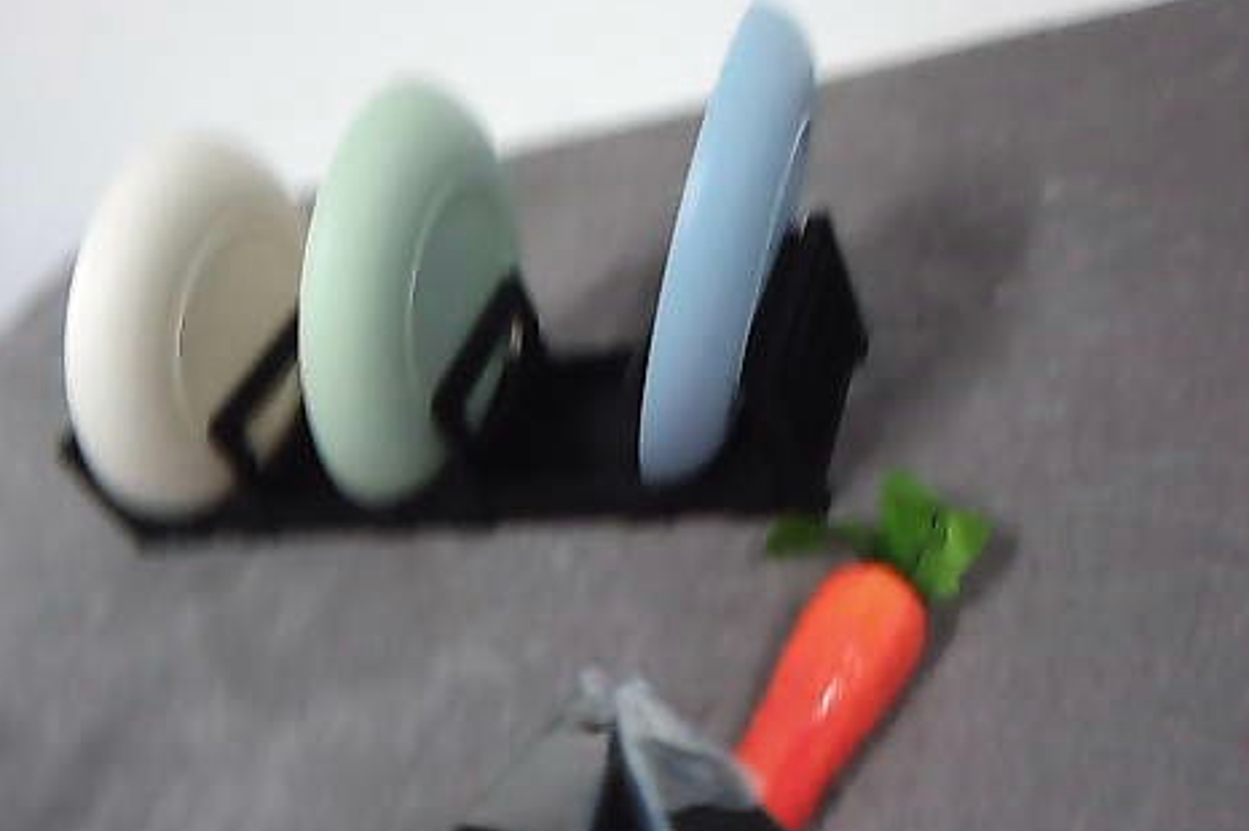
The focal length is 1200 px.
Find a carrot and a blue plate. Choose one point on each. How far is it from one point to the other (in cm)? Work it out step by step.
Carrot: pixel (859, 633), depth ~ 40.9 cm
Blue plate: pixel (751, 143), depth ~ 40.0 cm
Gap across the image ~ 16.8 cm
Depth gap = 40.9 - 40.0 = 0.9 cm
Straight-line distance = sqrt(gap across the image**2 + depth gap**2) = sqrt(16.8**2 + 0.9**2) = 16.8 cm
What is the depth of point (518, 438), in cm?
60.1
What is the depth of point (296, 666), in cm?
55.8
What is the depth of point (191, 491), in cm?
60.7
